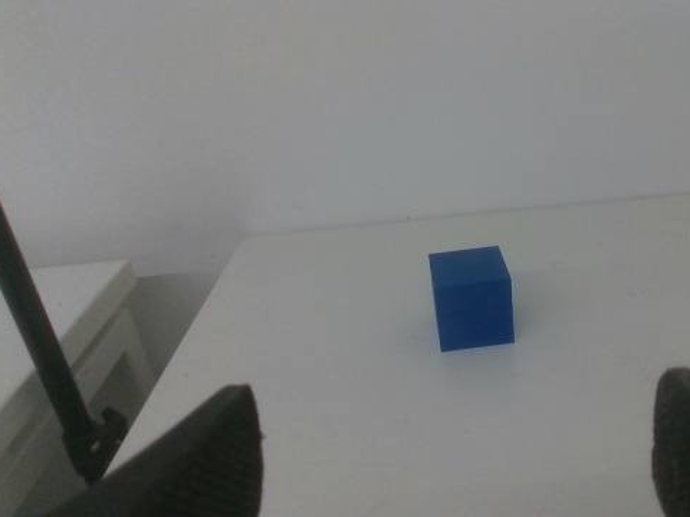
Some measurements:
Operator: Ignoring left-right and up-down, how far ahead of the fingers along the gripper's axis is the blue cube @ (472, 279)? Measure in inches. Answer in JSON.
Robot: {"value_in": 11.1}
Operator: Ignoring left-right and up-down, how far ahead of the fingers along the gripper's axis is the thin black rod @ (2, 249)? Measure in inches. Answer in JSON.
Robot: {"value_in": 10.2}
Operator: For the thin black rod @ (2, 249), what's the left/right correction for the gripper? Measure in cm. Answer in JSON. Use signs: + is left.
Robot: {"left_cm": 26.0}
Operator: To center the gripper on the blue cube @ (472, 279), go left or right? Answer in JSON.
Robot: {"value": "right"}
